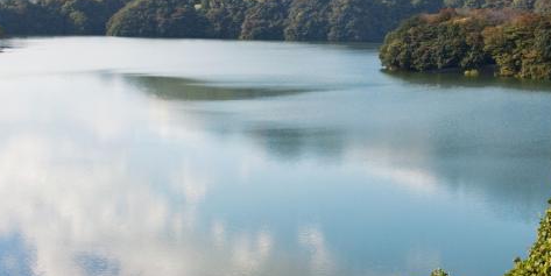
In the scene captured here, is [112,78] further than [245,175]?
Yes

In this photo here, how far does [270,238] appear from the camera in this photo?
1618 centimetres

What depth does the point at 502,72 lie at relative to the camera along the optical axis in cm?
5348

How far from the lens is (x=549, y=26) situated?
5385 centimetres

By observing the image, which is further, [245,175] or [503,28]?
[503,28]

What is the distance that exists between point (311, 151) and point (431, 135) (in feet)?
18.7

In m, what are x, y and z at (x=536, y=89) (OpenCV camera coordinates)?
(15.87, -3.01, 44.70)

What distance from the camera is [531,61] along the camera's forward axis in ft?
171

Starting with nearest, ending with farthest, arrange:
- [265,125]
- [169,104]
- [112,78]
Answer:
[265,125] → [169,104] → [112,78]

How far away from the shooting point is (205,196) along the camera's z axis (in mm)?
19789

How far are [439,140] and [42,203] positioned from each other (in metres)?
14.6

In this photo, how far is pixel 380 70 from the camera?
5767 cm

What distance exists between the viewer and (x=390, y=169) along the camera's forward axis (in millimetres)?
22386

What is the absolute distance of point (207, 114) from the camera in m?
33.2

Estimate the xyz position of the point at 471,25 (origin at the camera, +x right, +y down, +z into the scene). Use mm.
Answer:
(15836, -9186, 59099)

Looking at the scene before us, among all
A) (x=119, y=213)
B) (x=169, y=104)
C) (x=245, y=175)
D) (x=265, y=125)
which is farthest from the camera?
(x=169, y=104)

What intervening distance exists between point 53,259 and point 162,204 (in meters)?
4.35

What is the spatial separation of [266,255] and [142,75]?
37662mm

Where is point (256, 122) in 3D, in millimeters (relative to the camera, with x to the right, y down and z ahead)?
(-794, -655, 30747)

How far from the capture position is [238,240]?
16042mm

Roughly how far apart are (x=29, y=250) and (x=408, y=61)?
45303 millimetres

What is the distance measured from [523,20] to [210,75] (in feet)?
79.8

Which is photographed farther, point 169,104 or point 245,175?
point 169,104
